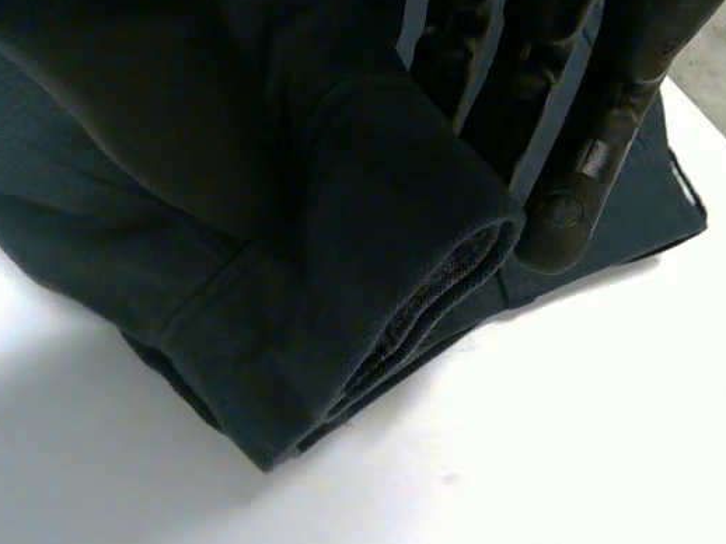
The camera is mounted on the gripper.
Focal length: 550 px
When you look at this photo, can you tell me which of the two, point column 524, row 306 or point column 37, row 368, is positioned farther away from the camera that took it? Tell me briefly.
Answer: The more distant is point column 524, row 306.
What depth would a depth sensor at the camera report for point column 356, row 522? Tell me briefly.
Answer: About 16.0 cm.
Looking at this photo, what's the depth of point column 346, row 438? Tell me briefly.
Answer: It's 17.2 cm away.
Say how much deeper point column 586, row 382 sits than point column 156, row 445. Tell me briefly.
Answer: That's about 9.6 cm.
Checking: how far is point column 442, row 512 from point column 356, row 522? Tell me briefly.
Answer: I'd say 3.0 cm.
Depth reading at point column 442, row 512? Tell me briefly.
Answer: Roughly 17.4 cm from the viewpoint.
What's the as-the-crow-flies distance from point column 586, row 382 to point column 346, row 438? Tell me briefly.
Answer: About 12.4 cm, straight-line.
